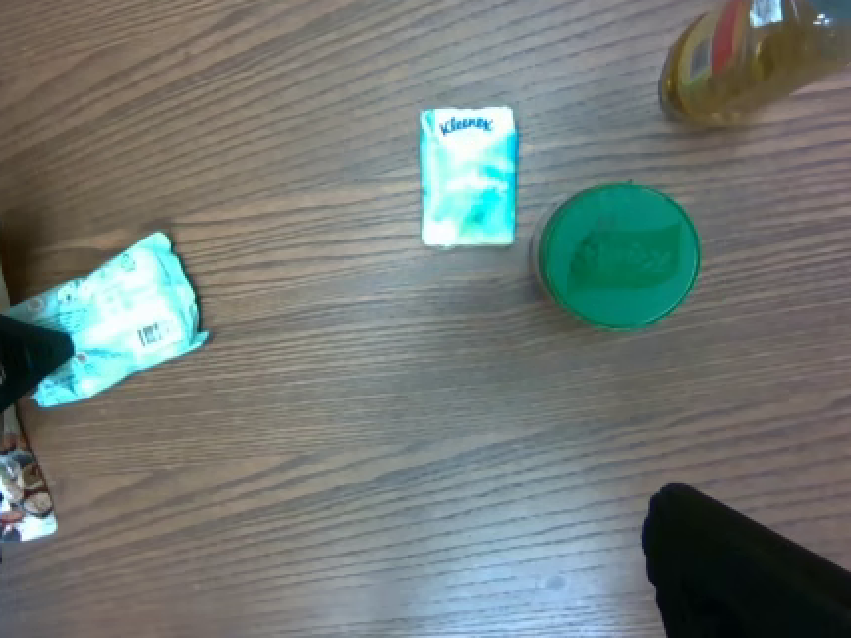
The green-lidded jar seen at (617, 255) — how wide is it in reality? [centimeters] 6.7 cm
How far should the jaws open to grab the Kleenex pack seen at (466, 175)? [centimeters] 5.1 cm
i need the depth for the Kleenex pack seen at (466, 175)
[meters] 0.350 m
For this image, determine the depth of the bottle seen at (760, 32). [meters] 0.235 m
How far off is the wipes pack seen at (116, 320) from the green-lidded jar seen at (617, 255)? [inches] 11.5 in
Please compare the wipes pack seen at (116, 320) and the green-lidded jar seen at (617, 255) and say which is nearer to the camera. The green-lidded jar
